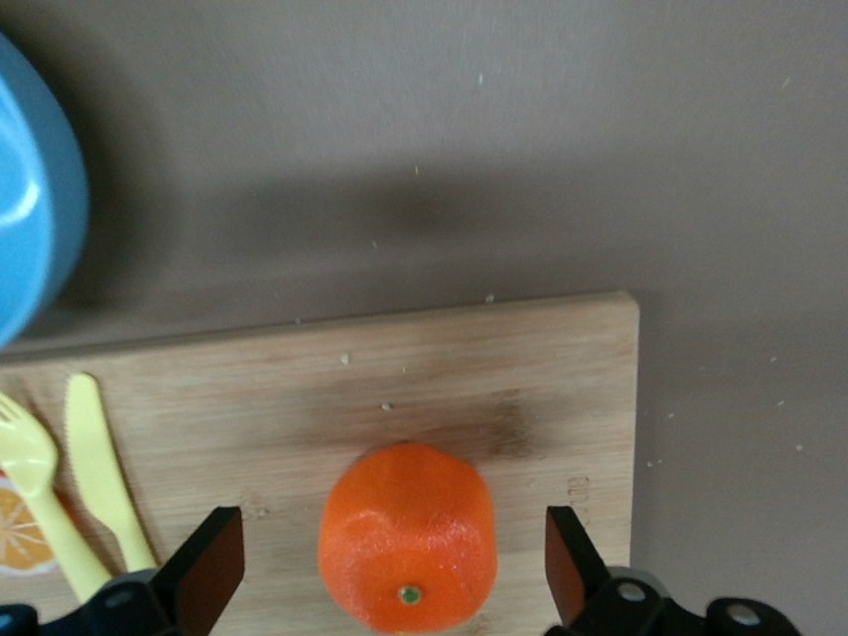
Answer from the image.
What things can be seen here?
There is a wooden board, an orange fruit, a yellow fork, a yellow knife, a flat piece that looks like a citrus slice, part of a blue rounded object, some crumbs, a grey surface and two gripper fingers.

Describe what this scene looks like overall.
A wooden board lies on a plain grey surface, with a round orange fruit, a pale yellow fork and a matching knife on it. Part of a shiny blue rounded object shows at the upper left, and small pale crumbs are scattered about. Two dark gripper fingers reach in from the bottom on either side of the fruit.

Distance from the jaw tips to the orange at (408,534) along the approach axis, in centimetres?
1.4cm.

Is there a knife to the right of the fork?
Yes, a pale yellow knife lies just to the right of the fork.

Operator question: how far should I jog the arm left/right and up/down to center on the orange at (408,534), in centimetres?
0.3cm right / 1.3cm down.

